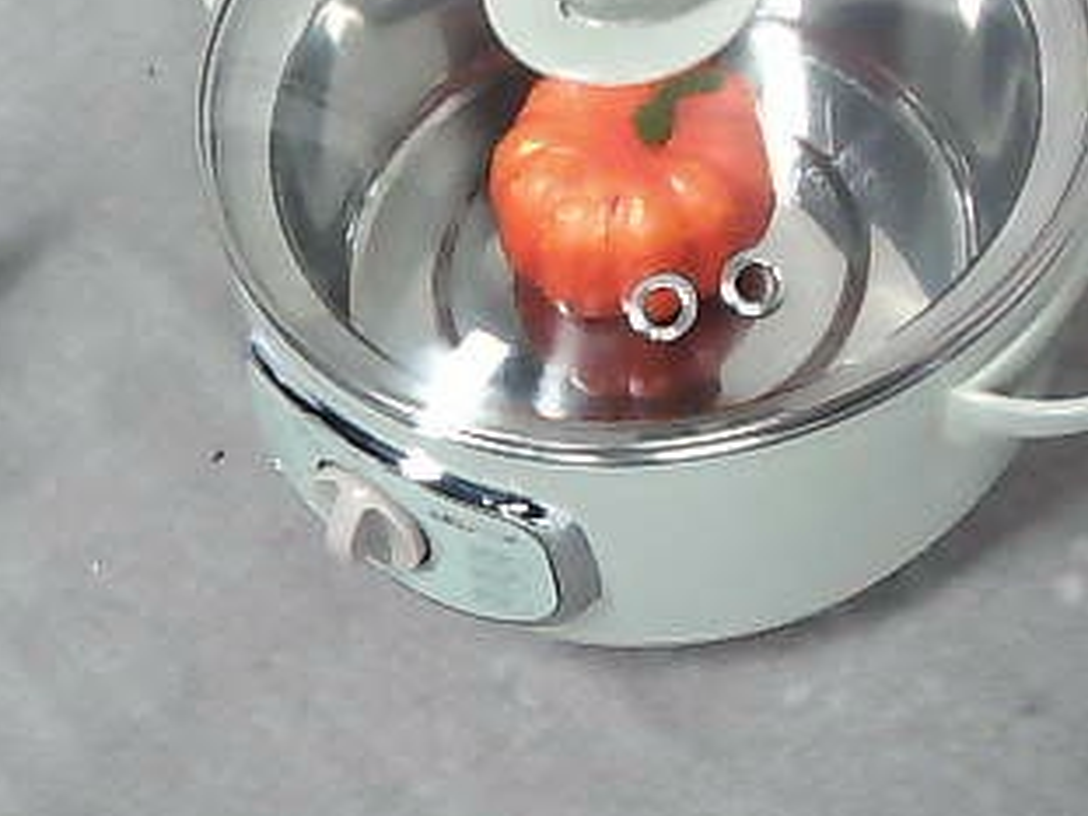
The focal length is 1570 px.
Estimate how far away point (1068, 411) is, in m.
0.38
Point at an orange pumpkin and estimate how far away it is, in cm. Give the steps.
Pixel: (624, 187)
Edges: (495, 206), (770, 182)
Size in the image = sqrt((770 - 495)^2 + (206 - 182)^2) = 276 px
Physical size ≈ 7.7 cm
Distance = focal length * physical size / size in the image = 1570 * 7.7 / 276 = 43.8 cm
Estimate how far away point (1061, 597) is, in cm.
47.9
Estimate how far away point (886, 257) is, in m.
0.49
